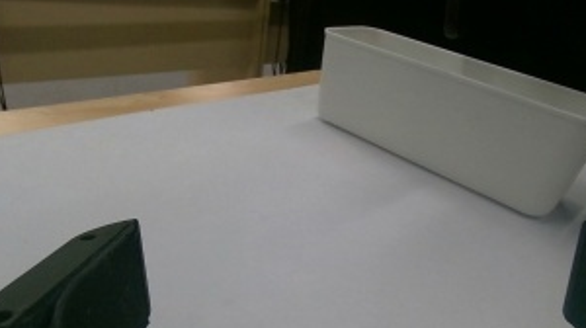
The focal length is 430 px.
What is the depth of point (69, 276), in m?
0.066
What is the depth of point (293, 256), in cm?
27.7
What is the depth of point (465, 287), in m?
0.280
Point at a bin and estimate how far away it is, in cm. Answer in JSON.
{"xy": [471, 141], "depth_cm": 37.4}
